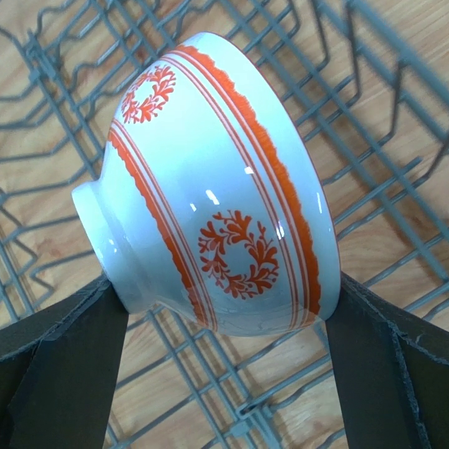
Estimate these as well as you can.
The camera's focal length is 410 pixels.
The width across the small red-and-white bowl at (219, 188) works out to 6.6 centimeters.
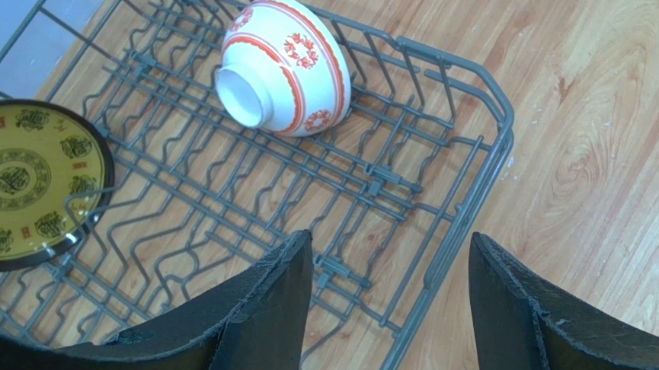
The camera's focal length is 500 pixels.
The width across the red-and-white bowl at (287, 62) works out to 9.6 centimeters.
